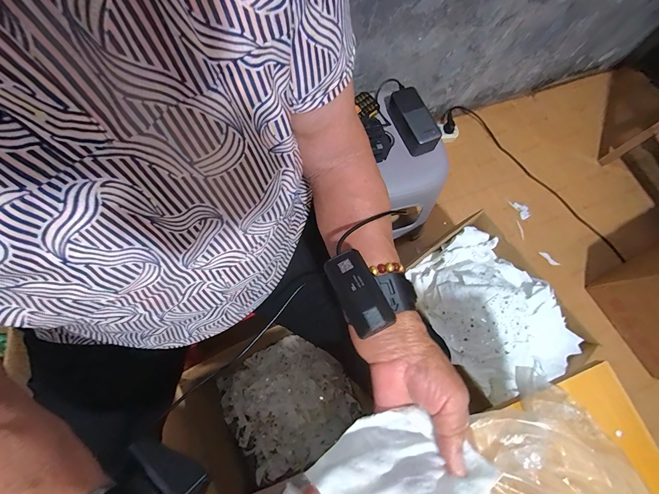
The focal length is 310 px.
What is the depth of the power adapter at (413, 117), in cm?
63.5
